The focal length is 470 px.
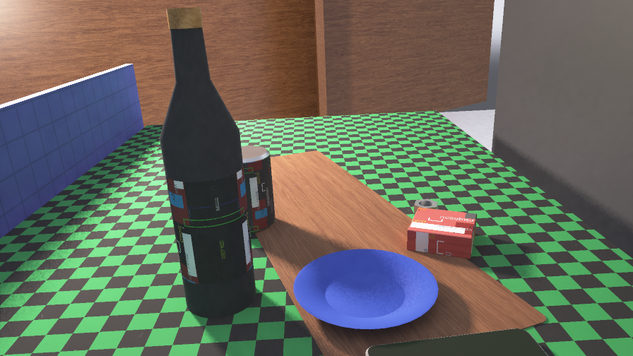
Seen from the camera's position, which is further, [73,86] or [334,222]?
[73,86]

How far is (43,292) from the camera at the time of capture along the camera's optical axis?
1.798ft

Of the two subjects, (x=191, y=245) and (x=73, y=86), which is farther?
(x=73, y=86)

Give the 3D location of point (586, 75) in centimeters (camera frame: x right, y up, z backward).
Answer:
(52.8, 20.1, -92.4)

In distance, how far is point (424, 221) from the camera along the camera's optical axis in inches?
24.07

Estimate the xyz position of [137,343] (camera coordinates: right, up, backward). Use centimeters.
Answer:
(-17.2, -15.9, -45.5)

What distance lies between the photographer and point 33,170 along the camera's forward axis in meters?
0.80

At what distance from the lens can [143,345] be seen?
1.484ft

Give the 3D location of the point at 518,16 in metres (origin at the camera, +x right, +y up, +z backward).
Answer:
(0.513, 0.410, -1.201)

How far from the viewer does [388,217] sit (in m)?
0.69

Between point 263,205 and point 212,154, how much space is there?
23.4 cm

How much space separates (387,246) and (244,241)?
21.2 cm

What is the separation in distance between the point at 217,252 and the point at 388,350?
0.18 meters

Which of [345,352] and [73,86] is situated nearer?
[345,352]

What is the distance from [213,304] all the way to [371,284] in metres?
0.17

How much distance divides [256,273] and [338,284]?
10.3cm

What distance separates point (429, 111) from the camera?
53.12 inches

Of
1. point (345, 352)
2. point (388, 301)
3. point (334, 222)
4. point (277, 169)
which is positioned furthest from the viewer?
point (277, 169)

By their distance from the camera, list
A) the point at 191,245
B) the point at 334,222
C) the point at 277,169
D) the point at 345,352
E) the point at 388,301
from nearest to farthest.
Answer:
the point at 345,352 → the point at 191,245 → the point at 388,301 → the point at 334,222 → the point at 277,169

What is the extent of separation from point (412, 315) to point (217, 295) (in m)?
0.19

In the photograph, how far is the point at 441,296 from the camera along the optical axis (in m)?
0.50

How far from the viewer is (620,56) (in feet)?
2.70

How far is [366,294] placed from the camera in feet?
1.66
